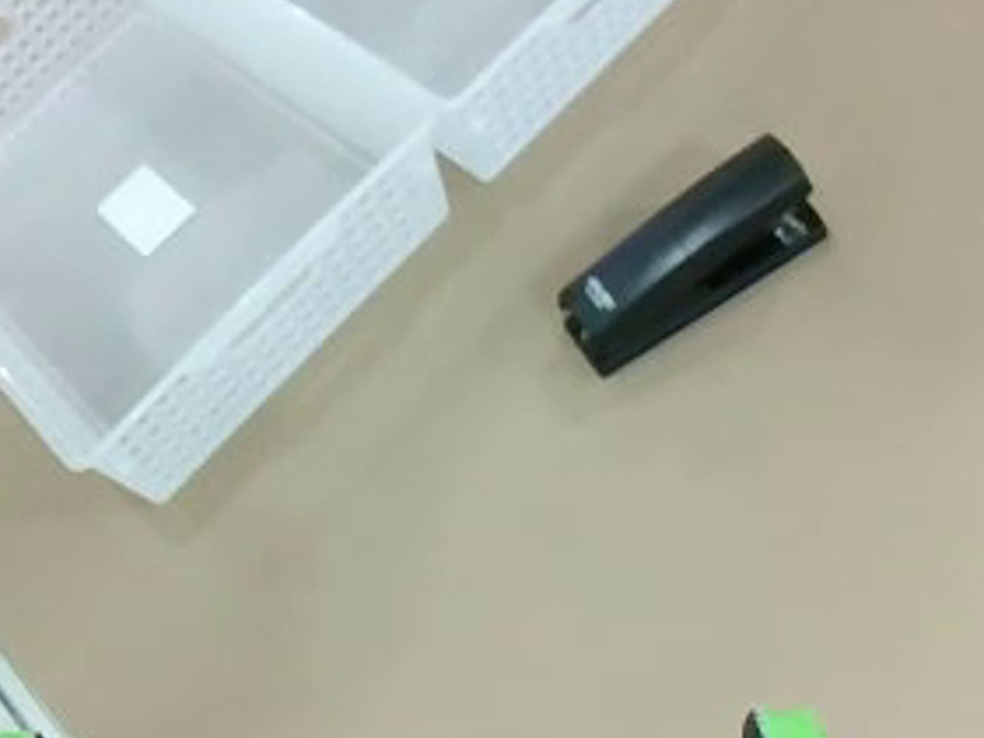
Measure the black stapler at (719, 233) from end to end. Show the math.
Actual size: about 11.6 cm
Edges: (567, 331), (806, 179)
Size in pixels = sqrt((806 - 567)^2 + (331 - 179)^2) = 283 px
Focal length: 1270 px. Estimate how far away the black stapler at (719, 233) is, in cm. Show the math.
Depth = focal length * actual size / size in pixels = 1270 * 11.6 / 283 = 52.1 cm
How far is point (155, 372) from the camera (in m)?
0.601
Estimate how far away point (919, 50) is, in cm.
55.2
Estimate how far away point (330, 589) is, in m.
0.525
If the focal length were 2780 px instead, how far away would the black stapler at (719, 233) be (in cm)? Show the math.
Depth = focal length * actual size / size in pixels = 2780 * 11.6 / 283 = 114.0 cm
